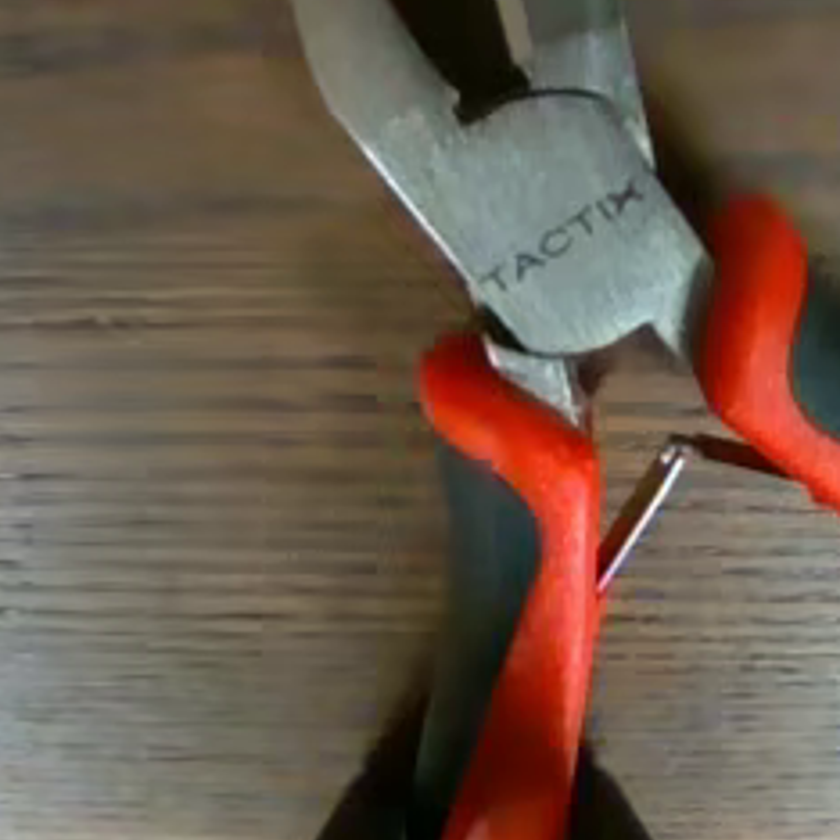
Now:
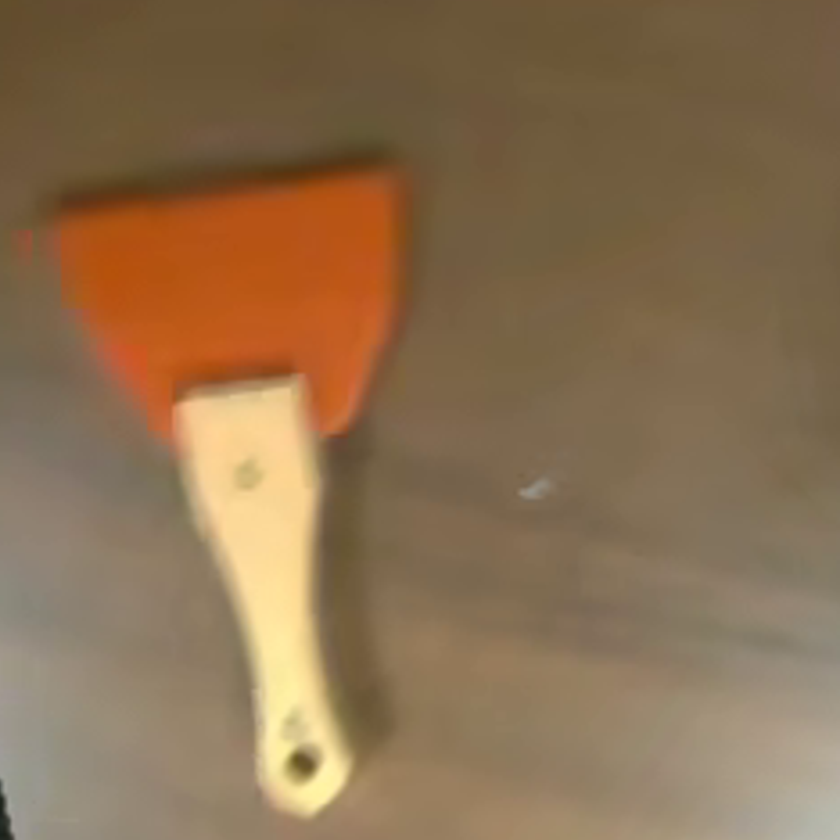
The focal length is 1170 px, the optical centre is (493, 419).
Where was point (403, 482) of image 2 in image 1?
out of view
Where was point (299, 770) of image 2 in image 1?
out of view
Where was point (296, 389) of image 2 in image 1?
out of view
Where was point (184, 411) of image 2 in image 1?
out of view
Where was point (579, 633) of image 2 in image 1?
[12, 198]
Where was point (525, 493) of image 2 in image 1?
out of view
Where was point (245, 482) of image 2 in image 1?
out of view
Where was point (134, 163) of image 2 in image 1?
out of view
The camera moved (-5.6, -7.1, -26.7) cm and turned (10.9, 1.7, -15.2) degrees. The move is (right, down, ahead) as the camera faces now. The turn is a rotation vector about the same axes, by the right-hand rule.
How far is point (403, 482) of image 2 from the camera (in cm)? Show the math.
In image 1: out of view, so can't triangulate
Depth by eye ≈ 33.6 cm
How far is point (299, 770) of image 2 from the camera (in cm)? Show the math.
In image 1: out of view, so can't triangulate
Depth by eye ≈ 34.6 cm
